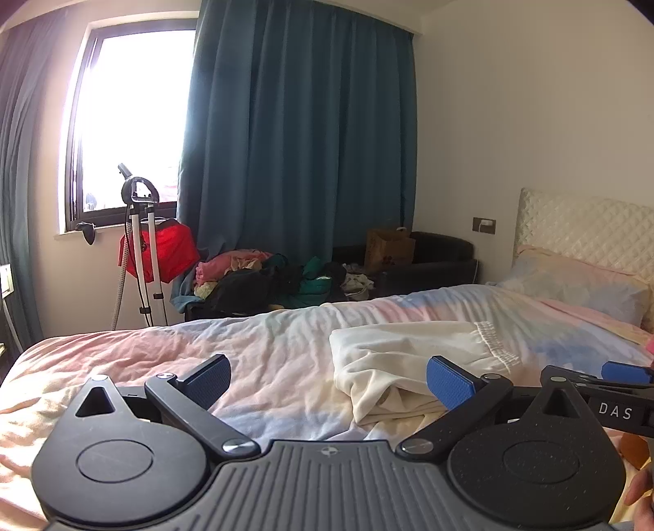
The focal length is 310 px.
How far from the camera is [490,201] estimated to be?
4.909 ft

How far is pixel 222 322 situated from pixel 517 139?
1.60 meters

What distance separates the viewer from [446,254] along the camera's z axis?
1752 mm

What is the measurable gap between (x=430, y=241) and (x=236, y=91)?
1512 mm

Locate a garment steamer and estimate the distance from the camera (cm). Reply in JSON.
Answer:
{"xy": [141, 245], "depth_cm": 109.6}

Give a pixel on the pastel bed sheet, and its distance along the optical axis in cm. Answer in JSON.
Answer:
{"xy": [266, 355], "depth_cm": 65.5}

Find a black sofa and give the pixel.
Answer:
[433,262]

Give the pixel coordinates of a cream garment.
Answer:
[409, 360]

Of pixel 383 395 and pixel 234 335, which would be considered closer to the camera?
pixel 383 395

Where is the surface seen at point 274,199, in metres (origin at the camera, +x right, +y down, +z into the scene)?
(-0.325, -0.499, 1.745)

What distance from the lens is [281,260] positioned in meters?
1.70

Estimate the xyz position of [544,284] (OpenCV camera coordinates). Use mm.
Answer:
(836, 2, 977)

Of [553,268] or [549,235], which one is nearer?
[553,268]

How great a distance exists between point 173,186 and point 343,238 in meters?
1.15

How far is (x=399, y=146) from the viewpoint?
6.479 ft

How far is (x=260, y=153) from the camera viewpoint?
64.63 inches

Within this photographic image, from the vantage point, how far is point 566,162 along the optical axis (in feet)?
3.35

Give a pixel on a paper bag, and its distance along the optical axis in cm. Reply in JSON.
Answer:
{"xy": [388, 249], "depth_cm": 181.1}

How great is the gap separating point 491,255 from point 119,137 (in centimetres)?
236.6

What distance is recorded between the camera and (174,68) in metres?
1.41

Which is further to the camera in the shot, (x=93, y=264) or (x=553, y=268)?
(x=93, y=264)

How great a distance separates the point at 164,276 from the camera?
1347 millimetres
